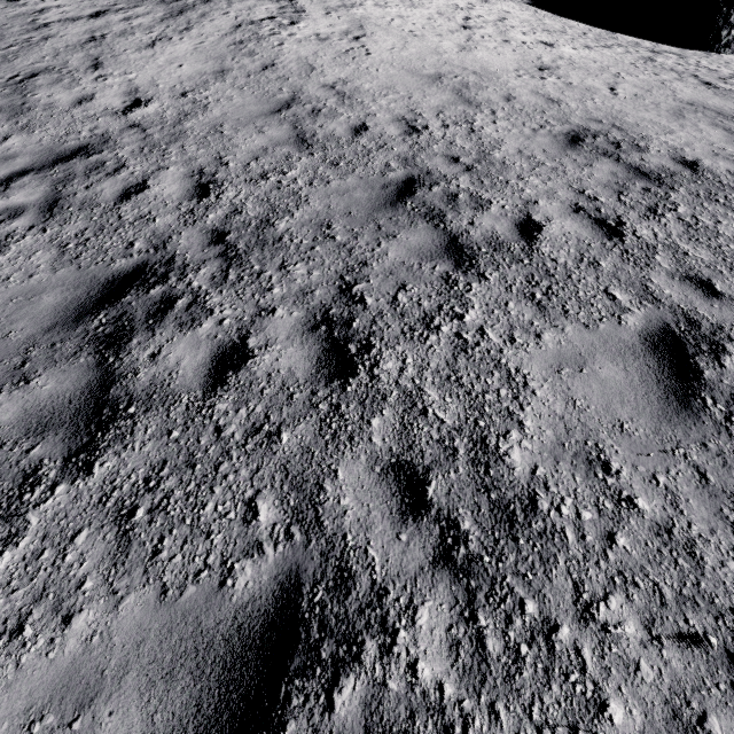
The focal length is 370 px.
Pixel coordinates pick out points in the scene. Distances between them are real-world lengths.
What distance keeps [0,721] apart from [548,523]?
3245mm

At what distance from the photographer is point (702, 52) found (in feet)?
80.1

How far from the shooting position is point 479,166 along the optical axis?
19.9 feet

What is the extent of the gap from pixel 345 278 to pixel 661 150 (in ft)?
22.6

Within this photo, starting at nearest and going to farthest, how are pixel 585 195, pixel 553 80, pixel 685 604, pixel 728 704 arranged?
pixel 728 704 < pixel 685 604 < pixel 585 195 < pixel 553 80

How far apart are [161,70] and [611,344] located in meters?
11.0

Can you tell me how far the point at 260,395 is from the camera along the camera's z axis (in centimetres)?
317

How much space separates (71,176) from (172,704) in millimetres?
7265

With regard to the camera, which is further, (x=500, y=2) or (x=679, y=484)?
(x=500, y=2)

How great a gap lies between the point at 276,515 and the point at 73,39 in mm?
13501

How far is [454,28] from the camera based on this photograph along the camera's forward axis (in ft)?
43.7

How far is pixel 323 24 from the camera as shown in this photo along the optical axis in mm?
11250

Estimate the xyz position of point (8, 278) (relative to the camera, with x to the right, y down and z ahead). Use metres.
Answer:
(-4.30, -1.07, 4.40)

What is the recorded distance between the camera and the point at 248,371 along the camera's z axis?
3352mm

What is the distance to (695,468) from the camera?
8.90 feet

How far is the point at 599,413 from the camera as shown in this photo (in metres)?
3.02

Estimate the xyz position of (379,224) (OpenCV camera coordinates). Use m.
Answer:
(0.16, -1.92, 4.94)

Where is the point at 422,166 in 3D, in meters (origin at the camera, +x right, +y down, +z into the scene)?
(0.92, -3.31, 6.07)

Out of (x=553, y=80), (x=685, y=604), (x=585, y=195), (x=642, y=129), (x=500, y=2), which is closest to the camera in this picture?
(x=685, y=604)

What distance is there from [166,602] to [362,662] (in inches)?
47.7

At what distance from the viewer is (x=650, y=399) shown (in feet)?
10.2

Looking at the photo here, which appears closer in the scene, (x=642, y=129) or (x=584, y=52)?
(x=642, y=129)

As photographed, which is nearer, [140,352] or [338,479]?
[338,479]
